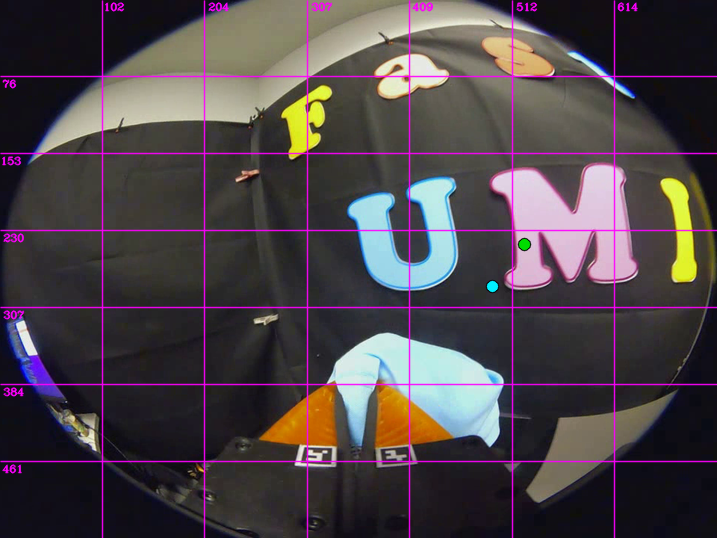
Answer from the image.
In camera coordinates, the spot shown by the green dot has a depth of 47.1 cm.
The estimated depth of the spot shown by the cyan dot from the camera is 53.3 cm.
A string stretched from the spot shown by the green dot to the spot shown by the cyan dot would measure 14.2 cm.
